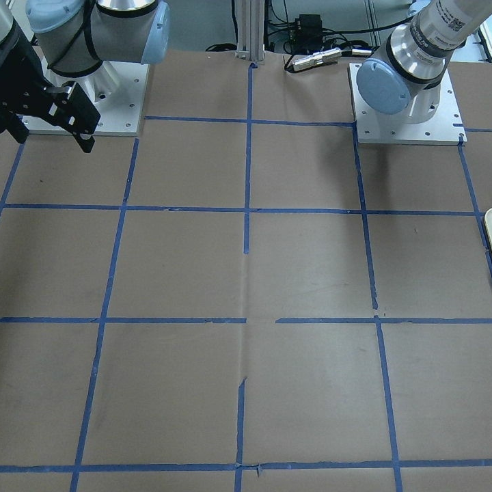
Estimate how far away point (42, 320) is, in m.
0.834
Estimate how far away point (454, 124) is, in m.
1.096
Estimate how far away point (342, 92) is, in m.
1.147
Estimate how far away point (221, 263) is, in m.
0.908
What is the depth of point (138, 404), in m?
0.771
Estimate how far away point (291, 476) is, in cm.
72.7
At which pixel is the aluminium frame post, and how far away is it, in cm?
(251, 46), 116.0 cm
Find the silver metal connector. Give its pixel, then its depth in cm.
(319, 57), 118.2 cm
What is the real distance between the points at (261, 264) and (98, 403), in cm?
36.5
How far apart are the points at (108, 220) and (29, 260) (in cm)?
16.0
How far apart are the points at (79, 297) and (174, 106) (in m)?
0.499
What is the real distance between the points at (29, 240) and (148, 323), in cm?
29.7
